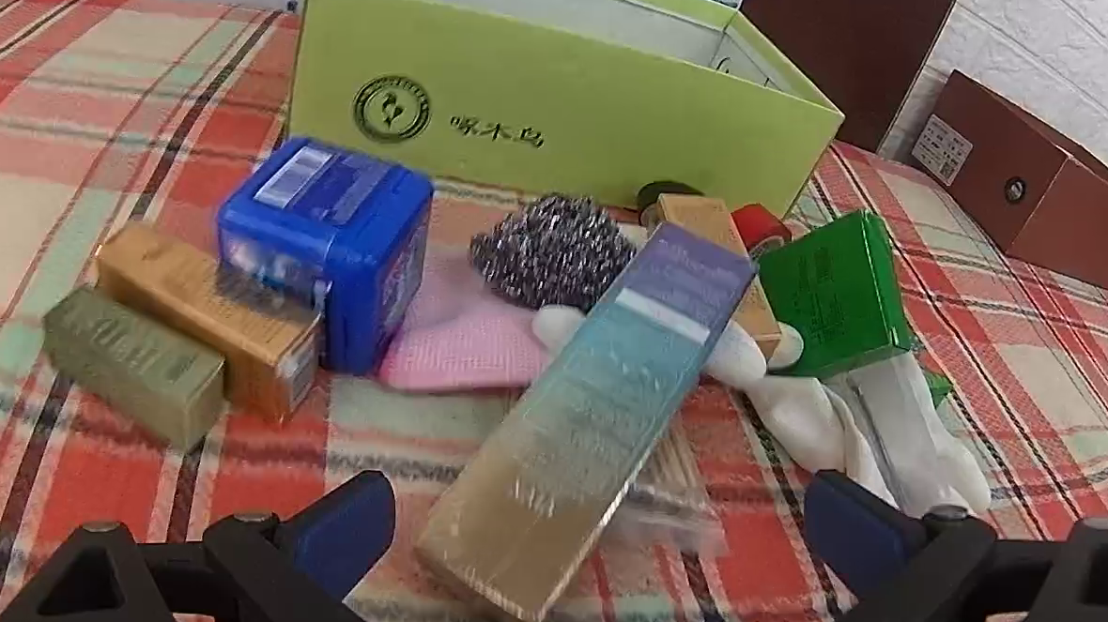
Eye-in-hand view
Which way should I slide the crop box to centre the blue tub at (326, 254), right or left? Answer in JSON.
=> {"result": "left"}
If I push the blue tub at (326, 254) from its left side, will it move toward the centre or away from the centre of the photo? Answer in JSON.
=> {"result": "toward the centre"}
